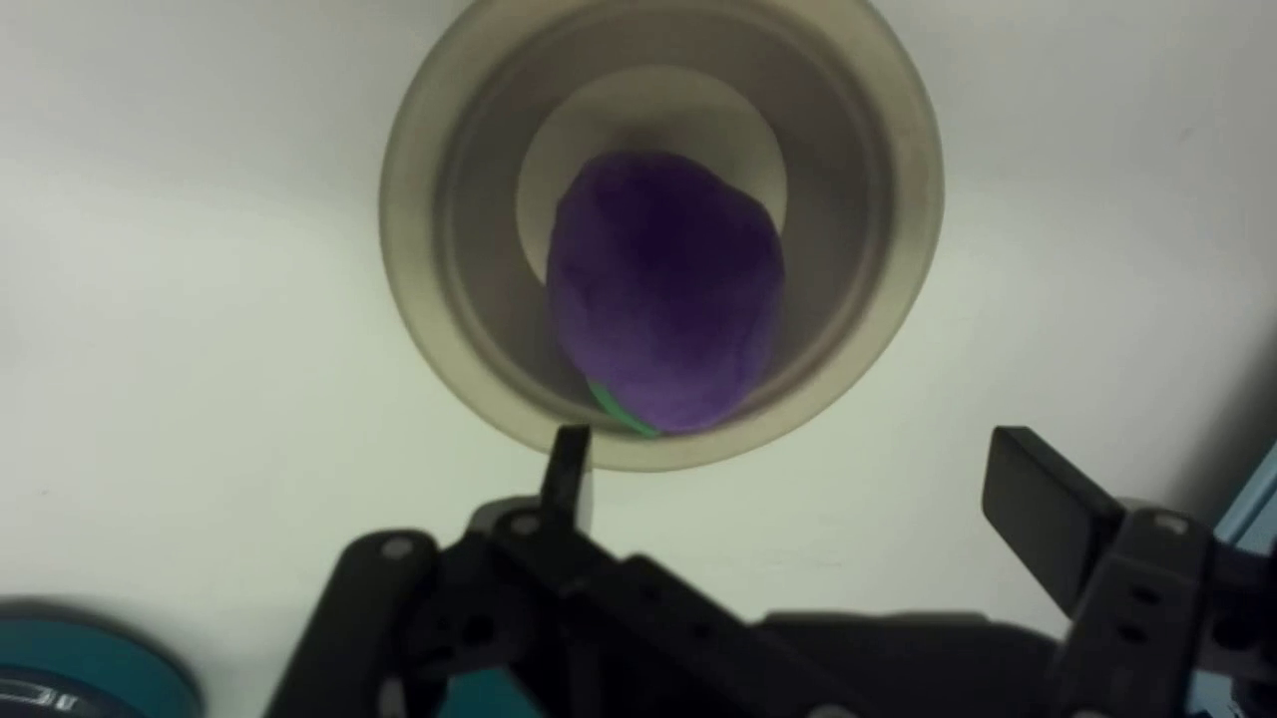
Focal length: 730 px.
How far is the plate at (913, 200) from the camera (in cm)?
20.8
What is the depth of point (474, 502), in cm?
29.1
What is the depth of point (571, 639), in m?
0.097
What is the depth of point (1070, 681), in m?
0.075
